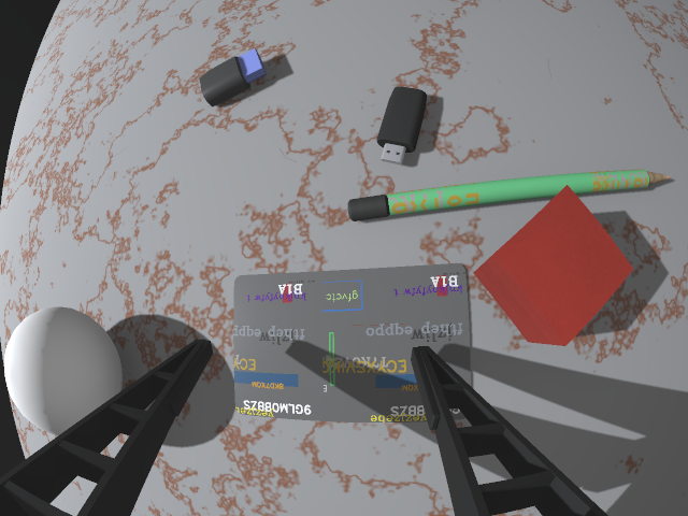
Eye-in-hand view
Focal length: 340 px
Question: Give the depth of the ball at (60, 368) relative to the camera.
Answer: 8.9 centimetres.

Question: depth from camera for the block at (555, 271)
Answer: 7.8 centimetres.

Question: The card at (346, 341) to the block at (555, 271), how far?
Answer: 7.1 centimetres.

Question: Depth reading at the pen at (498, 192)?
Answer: 10.9 centimetres.

